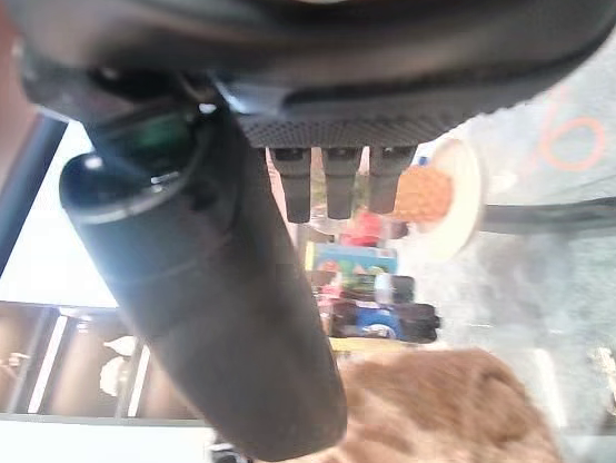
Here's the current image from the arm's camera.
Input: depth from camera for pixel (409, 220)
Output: 507 millimetres
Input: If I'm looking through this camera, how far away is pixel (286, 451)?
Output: 88 millimetres
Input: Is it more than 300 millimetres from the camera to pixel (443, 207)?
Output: yes
